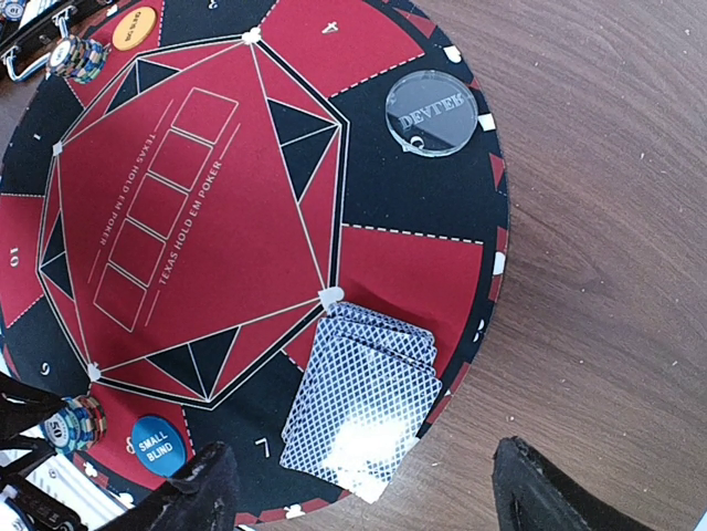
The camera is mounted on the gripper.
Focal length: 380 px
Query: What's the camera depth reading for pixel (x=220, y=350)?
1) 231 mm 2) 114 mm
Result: 1)
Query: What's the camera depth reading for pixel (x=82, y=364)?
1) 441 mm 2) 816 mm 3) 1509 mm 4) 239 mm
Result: 4)
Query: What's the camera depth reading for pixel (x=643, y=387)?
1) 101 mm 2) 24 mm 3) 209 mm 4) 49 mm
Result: 3)
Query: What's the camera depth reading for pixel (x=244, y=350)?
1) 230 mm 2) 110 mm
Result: 1)
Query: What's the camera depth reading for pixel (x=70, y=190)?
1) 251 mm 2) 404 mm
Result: 1)
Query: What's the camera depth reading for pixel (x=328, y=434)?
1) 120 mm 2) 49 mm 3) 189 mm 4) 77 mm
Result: 3)
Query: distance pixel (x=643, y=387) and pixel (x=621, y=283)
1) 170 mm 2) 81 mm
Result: 2)
